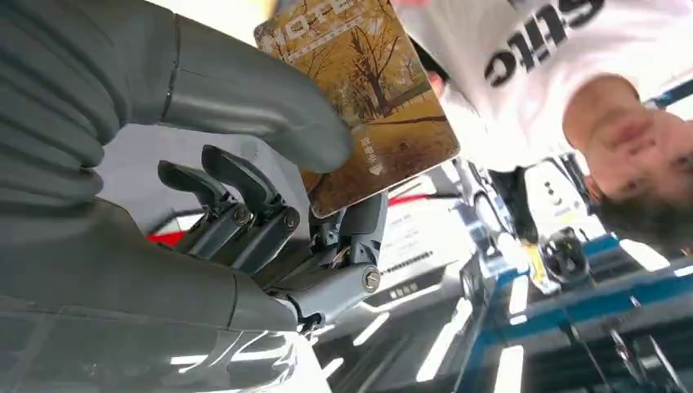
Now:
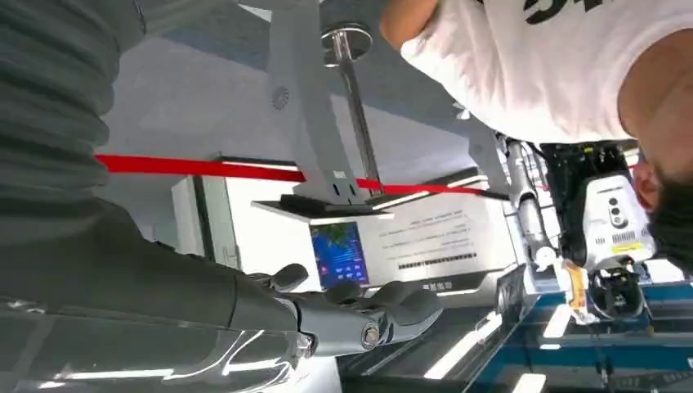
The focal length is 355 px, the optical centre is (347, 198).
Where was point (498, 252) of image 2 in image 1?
[453, 246]
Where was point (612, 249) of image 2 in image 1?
[556, 223]
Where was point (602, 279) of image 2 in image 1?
[554, 250]
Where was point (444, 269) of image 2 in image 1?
[406, 272]
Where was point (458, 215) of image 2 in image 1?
[408, 220]
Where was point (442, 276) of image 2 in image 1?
[406, 279]
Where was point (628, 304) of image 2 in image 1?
[577, 265]
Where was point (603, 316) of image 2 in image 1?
[560, 281]
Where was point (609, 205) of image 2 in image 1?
[545, 188]
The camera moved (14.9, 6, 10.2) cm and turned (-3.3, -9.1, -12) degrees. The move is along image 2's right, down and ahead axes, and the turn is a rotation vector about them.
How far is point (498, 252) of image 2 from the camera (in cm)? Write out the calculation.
Match in image 1: (453, 246)
Lens distortion: small
Without the rotation = (453, 246) rotated by (3.3, 9.1, 12) degrees = (505, 256)
Parallax in x = 505 - 498 = 7 px, too small to triangulate
Depth by eye: about 702.7 cm
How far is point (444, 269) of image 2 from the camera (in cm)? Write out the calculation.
Match in image 1: (406, 272)
Lens distortion: small
Without the rotation = (406, 272) rotated by (3.3, 9.1, 12) degrees = (449, 270)
Parallax in x = 449 - 444 = 5 px, too small to triangulate
Depth by eye: about 747.6 cm
